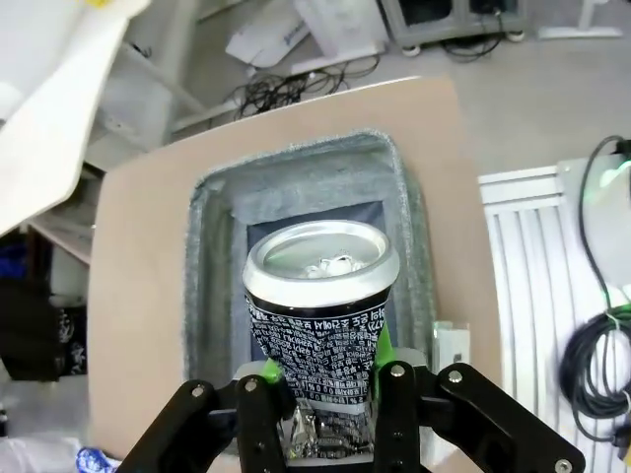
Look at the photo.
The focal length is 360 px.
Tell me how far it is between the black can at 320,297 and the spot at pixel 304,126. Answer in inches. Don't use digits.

fifteen inches

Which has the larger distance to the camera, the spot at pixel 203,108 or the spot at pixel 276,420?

the spot at pixel 203,108

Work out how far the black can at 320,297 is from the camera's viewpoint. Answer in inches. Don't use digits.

four inches

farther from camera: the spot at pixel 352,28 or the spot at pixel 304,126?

the spot at pixel 352,28

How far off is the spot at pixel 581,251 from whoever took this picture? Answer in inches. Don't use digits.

fifteen inches

